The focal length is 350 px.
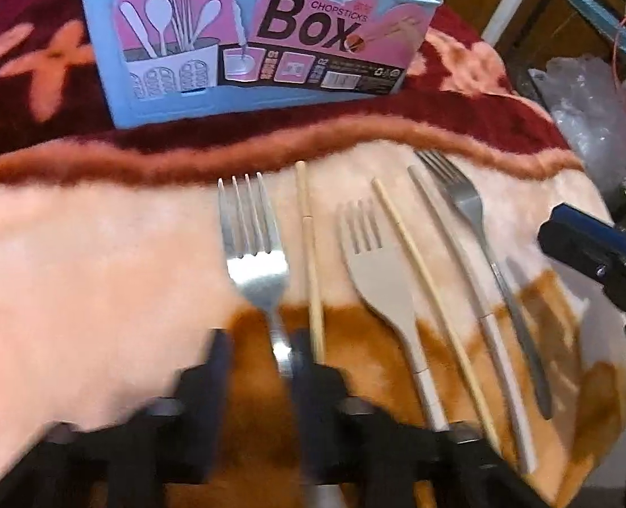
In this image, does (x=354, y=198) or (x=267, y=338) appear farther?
(x=354, y=198)

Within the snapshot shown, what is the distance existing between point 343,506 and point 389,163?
16.4 cm

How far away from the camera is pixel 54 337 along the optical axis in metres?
0.107

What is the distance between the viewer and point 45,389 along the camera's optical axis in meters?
0.098

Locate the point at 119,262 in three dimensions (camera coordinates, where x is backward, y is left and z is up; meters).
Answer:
(-0.125, 0.077, -0.004)

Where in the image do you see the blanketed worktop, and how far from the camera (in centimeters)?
(44, 292), 11.1 centimeters

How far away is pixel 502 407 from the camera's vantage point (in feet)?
0.465

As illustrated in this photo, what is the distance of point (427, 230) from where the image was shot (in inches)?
6.72

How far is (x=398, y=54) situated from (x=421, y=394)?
0.183m

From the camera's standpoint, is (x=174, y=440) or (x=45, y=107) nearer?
(x=174, y=440)

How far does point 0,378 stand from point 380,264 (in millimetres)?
172

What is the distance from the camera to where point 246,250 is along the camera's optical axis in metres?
0.140

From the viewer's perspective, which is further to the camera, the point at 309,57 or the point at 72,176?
the point at 309,57

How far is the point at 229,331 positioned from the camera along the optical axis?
0.128 metres

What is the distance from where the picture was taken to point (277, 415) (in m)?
0.121

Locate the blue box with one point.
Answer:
[238,25]

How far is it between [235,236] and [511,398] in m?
0.151

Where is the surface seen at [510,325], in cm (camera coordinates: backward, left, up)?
(-16.2, -10.6, -3.7)

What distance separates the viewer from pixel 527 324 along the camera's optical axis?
0.165 m
